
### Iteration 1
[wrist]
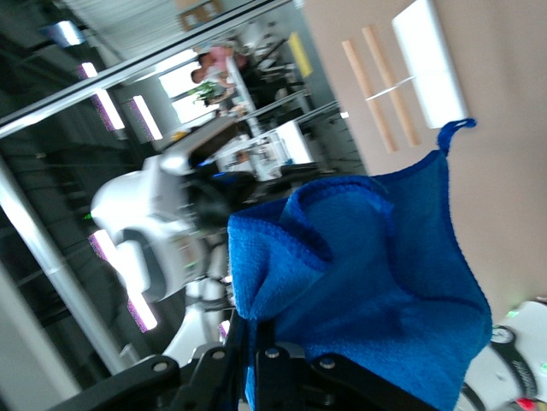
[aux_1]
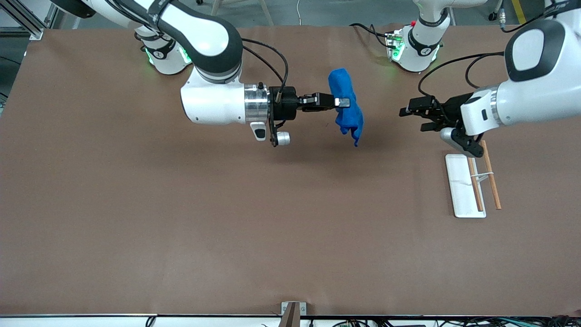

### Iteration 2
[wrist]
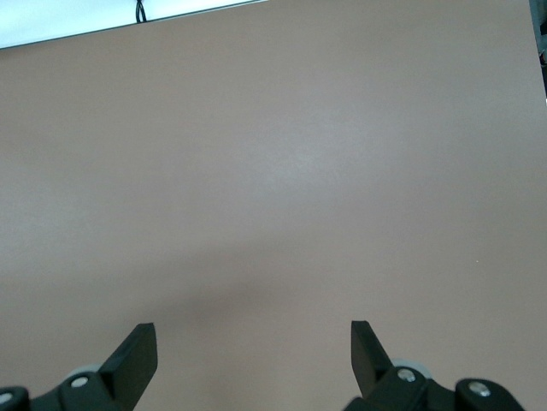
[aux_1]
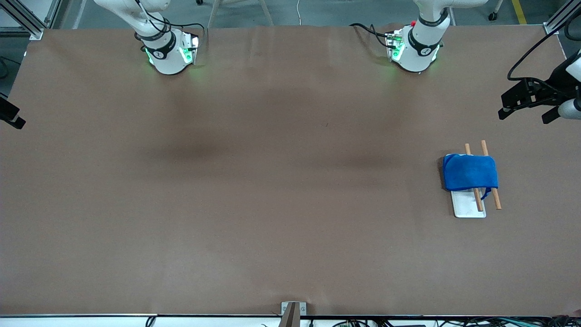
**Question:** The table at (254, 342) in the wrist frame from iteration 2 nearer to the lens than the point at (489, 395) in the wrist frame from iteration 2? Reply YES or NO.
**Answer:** NO.

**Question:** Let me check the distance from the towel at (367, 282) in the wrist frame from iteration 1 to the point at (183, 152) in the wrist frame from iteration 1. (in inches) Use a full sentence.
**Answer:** The point at (183, 152) in the wrist frame from iteration 1 lies at a distance from the towel at (367, 282) in the wrist frame from iteration 1 of about 6.8 inches.

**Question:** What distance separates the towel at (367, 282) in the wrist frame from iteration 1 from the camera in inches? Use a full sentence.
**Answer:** The camera sees the towel at (367, 282) in the wrist frame from iteration 1 at a depth of 6.6 inches.

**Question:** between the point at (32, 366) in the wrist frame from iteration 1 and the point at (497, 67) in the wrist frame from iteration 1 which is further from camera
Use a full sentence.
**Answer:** Seen from the camera, of the point at (32, 366) in the wrist frame from iteration 1 and the point at (497, 67) in the wrist frame from iteration 1 the further one is the point at (32, 366) in the wrist frame from iteration 1.

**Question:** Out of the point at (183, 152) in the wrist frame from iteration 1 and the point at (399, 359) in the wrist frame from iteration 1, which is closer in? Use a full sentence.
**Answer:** Between the point at (183, 152) in the wrist frame from iteration 1 and the point at (399, 359) in the wrist frame from iteration 1, the one closer to the camera is the point at (399, 359) in the wrist frame from iteration 1.

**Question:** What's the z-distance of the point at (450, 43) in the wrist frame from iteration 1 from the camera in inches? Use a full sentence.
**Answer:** Looking through the camera, the point at (450, 43) in the wrist frame from iteration 1 is about 22.4 inches away.

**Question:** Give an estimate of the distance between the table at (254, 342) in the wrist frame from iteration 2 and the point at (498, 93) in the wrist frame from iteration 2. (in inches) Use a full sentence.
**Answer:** The vector from the table at (254, 342) in the wrist frame from iteration 2 to the point at (498, 93) in the wrist frame from iteration 2 has a length of 27.2 inches.

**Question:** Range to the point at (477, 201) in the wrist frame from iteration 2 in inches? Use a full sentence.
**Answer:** The distance from the camera to the point at (477, 201) in the wrist frame from iteration 2 comes out to 25.7 inches.

